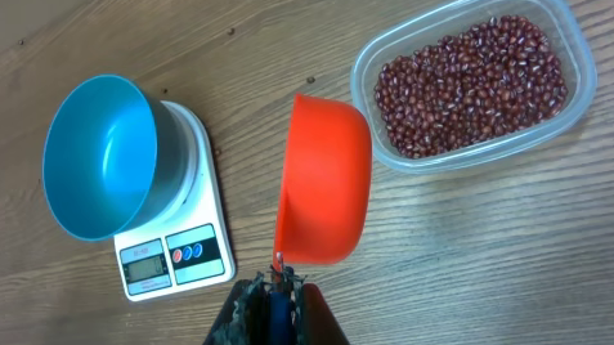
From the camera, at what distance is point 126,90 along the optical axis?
0.424m

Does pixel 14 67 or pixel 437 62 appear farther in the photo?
pixel 14 67

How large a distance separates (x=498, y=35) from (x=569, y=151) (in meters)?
0.106

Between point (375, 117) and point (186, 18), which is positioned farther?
point (186, 18)

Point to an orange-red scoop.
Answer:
(323, 179)

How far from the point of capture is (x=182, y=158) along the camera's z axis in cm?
42.0

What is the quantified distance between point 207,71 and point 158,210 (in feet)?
0.580

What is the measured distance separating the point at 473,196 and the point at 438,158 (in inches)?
3.09

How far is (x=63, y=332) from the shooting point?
21.54 inches

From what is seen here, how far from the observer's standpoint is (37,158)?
605mm

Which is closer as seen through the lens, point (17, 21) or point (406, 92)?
point (406, 92)

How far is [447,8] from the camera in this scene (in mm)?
310

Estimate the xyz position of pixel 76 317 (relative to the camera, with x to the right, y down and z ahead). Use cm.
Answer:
(-30.1, 18.8, 54.0)

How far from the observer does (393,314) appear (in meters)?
0.377

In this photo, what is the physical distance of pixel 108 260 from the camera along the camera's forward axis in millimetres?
525

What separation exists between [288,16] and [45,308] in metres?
0.507

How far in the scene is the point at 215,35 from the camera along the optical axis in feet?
1.602

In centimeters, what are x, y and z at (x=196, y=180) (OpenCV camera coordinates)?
(-12.0, 0.9, 45.0)
